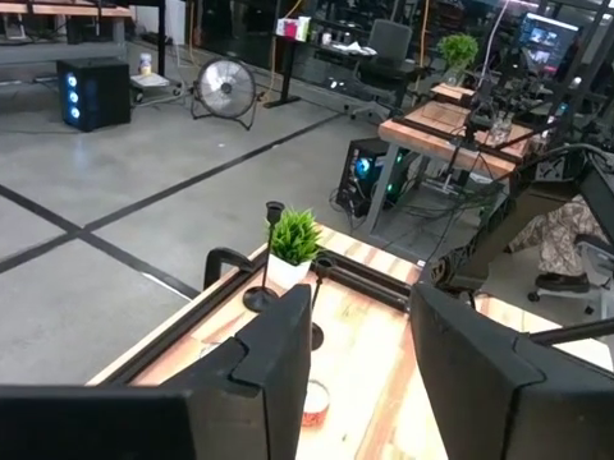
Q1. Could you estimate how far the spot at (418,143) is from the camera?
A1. 195.9 cm

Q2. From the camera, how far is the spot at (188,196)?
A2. 280.1 cm

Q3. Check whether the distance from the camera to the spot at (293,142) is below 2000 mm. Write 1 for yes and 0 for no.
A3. 0

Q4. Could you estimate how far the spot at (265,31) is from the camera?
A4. 486.1 cm

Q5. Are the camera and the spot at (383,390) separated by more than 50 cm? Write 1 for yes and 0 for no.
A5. 1

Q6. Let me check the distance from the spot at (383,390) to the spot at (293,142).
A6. 358.1 cm

